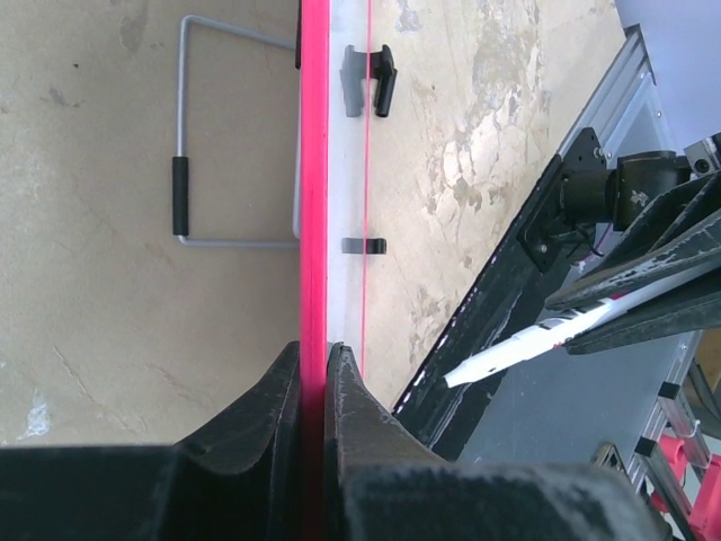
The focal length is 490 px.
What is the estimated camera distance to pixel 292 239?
38.2cm

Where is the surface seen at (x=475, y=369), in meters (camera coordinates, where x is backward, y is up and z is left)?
(-0.177, -0.036, -0.042)

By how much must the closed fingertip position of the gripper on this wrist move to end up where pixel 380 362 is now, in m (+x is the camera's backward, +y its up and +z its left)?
(-0.311, -0.061, -0.031)

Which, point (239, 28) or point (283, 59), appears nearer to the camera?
point (239, 28)

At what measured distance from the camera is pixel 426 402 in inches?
19.57

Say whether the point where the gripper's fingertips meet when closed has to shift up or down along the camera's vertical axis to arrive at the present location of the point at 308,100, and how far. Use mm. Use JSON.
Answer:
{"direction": "up", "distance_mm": 62}

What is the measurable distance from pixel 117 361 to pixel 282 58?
0.248 m

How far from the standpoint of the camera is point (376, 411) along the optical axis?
0.300 ft

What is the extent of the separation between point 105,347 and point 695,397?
1299 millimetres

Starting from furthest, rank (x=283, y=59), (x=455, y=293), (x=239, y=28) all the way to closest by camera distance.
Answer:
1. (x=455, y=293)
2. (x=283, y=59)
3. (x=239, y=28)

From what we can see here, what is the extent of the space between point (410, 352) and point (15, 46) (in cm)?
38.7

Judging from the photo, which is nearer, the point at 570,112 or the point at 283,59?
the point at 283,59

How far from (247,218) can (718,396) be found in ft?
4.976

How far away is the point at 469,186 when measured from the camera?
1.690ft

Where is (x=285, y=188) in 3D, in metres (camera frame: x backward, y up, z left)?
(-0.376, 0.063, 0.059)

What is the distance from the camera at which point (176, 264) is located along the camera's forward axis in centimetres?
32.8

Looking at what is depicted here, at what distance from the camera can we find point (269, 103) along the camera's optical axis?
362 millimetres

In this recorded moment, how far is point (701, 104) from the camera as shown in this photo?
74.7 cm

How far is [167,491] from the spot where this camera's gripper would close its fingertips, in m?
0.114

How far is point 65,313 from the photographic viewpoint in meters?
0.288

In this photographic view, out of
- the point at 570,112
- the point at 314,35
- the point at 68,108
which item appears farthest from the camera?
the point at 570,112

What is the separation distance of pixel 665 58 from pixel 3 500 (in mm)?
901

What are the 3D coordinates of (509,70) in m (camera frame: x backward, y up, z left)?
(-0.539, 0.220, -0.164)

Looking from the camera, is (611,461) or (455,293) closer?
(455,293)

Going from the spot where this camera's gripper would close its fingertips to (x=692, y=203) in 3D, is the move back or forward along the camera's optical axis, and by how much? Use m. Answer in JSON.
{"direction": "forward", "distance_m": 0.036}

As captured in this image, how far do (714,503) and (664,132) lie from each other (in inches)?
27.41

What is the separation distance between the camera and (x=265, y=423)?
0.278 feet
